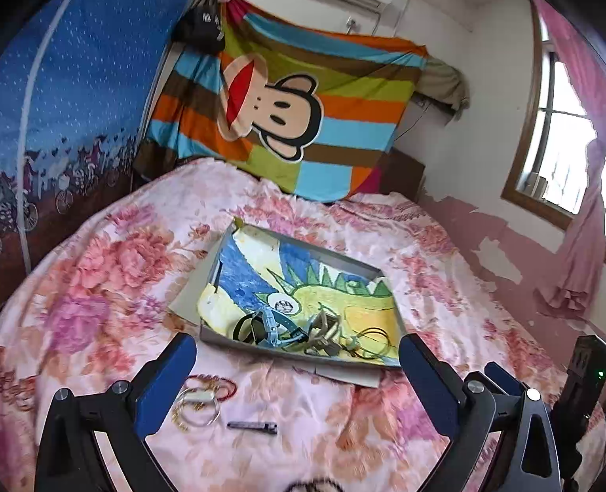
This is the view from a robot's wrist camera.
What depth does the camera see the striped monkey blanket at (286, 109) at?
Around 136.8 centimetres.
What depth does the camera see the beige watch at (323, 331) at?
Around 31.5 centimetres.
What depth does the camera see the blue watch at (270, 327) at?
Around 29.2 centimetres.
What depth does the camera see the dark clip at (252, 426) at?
Around 21.3 centimetres.
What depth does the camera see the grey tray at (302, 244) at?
Around 50.0 centimetres.
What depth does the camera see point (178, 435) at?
Around 16.3 centimetres.
